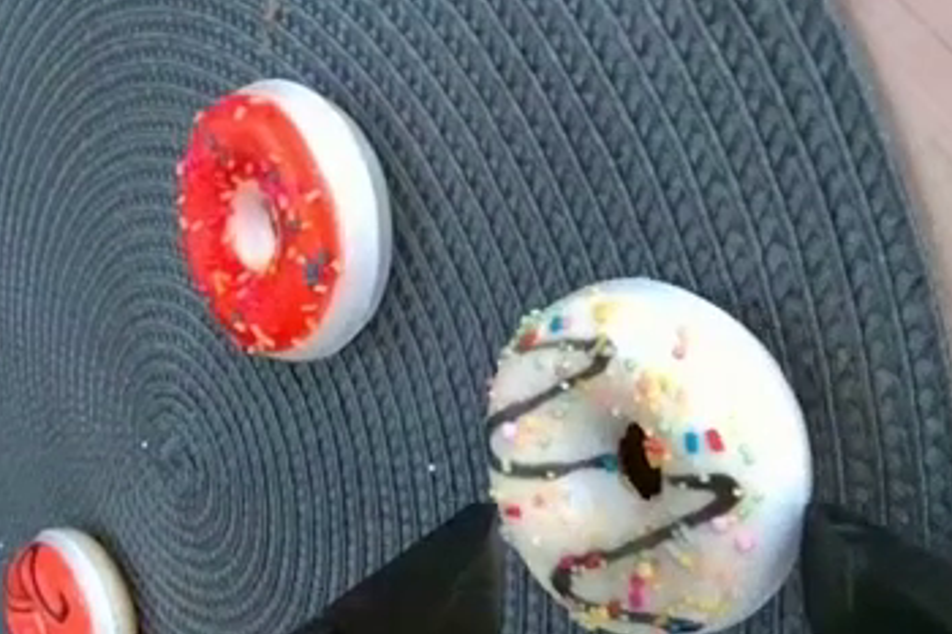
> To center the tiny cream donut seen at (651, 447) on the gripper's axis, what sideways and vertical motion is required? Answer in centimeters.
left: 0.2cm, then up: 1.2cm
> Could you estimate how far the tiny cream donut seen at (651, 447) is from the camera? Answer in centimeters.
10.7cm
